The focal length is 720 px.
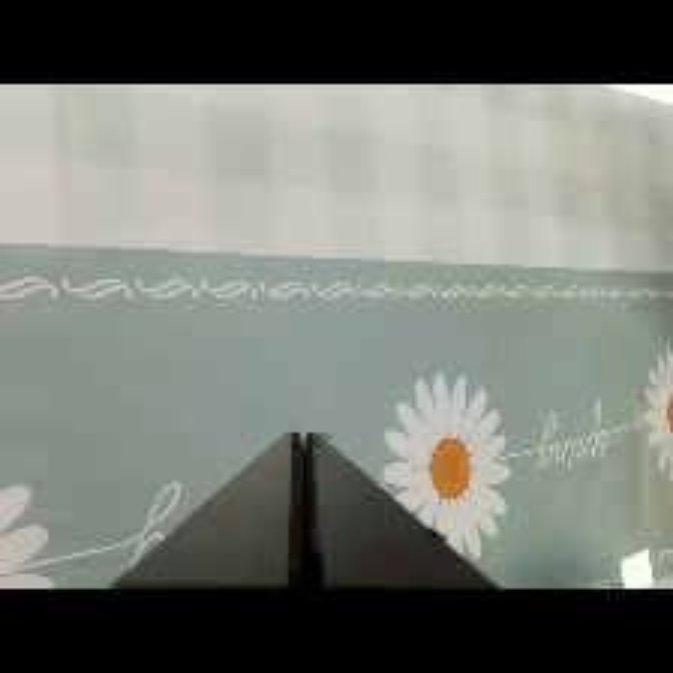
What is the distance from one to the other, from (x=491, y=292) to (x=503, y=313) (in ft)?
0.062

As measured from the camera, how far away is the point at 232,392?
36.2 cm

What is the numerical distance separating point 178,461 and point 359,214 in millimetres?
183

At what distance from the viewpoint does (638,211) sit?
0.642 m

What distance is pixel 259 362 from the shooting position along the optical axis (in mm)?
374

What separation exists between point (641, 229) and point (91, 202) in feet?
1.660

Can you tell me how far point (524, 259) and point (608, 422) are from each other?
15.8 cm

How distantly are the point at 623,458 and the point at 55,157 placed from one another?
48.9 cm

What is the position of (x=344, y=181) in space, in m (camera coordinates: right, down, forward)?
(0.018, -0.097, 0.422)

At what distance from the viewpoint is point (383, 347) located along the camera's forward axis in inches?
16.98

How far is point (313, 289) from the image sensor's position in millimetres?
401

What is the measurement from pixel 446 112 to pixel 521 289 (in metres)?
0.137

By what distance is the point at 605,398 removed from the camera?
0.581 m

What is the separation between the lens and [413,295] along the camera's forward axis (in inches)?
17.76

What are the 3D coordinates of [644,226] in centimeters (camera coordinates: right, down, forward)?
(29.6, -10.9, 64.6)

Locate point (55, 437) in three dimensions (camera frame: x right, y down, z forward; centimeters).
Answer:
(-10.9, 3.8, 30.5)

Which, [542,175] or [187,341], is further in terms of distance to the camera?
[542,175]

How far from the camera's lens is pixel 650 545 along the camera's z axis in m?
0.603

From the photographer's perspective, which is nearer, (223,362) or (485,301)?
(223,362)

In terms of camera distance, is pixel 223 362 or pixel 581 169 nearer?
pixel 223 362

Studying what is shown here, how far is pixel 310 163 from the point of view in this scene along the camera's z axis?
407mm
